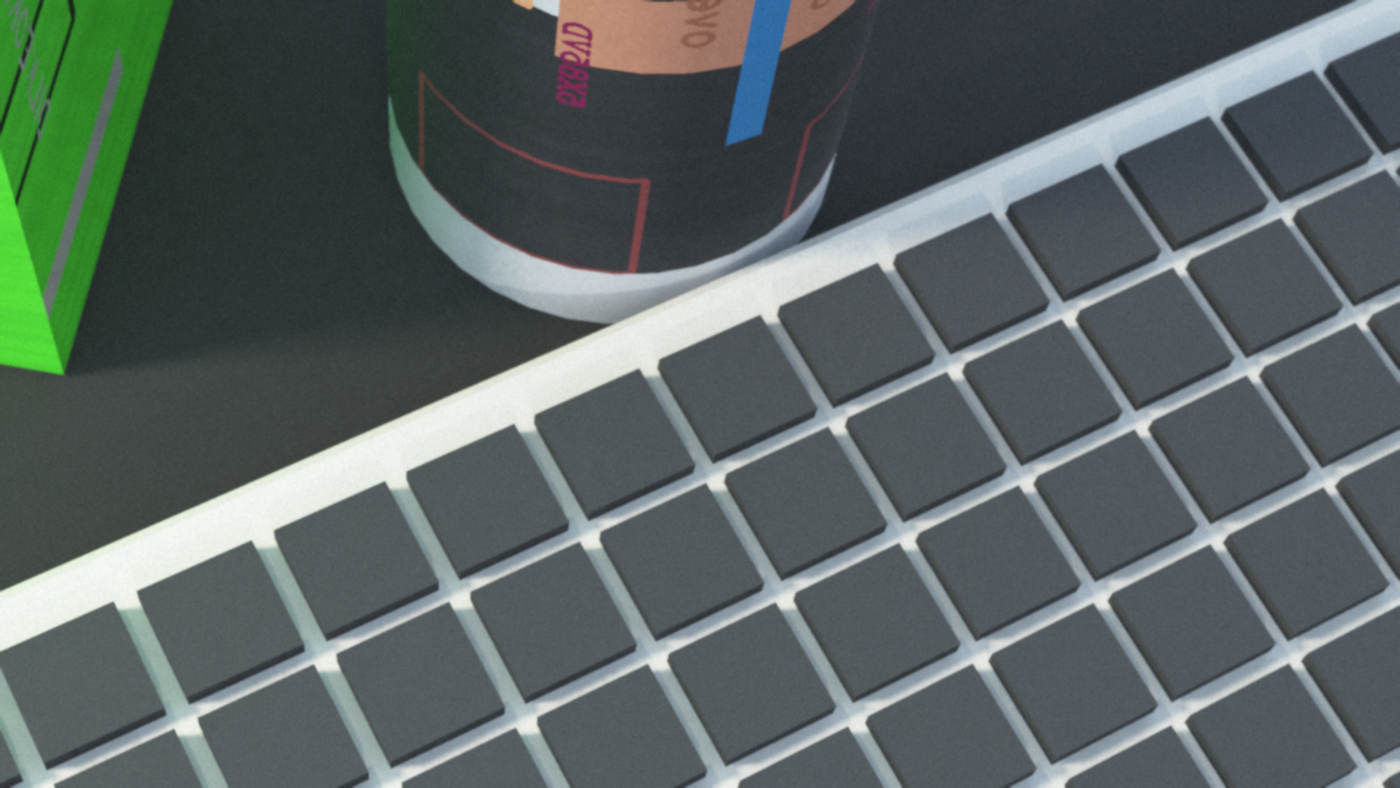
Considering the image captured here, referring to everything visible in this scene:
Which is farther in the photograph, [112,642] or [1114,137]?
[1114,137]

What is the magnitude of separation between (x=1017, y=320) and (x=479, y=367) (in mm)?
76

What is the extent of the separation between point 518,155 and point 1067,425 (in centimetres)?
8.4

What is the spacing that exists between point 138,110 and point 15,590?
0.266ft

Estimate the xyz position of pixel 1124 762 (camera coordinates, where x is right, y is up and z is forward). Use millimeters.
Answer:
(55, -47, 326)

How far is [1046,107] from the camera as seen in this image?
39.0 cm

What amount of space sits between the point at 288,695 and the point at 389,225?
8.1 centimetres

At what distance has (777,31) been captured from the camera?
0.306 metres

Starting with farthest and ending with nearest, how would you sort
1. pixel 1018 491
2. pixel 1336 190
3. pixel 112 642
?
1. pixel 1336 190
2. pixel 1018 491
3. pixel 112 642

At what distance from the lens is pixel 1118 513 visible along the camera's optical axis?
341 mm

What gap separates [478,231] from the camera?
35.4cm

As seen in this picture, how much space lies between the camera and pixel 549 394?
344 millimetres

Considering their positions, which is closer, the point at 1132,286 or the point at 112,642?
the point at 112,642

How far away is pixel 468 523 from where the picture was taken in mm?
331

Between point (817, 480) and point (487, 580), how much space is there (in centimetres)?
4.6

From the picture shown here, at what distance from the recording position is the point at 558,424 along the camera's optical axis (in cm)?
33.9

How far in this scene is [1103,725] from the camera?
328 mm

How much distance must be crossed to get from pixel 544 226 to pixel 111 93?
0.210ft

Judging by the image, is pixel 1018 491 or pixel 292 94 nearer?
pixel 1018 491

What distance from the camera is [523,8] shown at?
301mm

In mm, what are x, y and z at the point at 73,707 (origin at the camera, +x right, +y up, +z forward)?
(-78, -39, 315)

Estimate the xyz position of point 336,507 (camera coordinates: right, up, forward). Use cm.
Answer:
(-4.7, -1.5, 33.1)

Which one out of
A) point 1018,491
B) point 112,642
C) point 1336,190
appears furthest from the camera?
point 1336,190
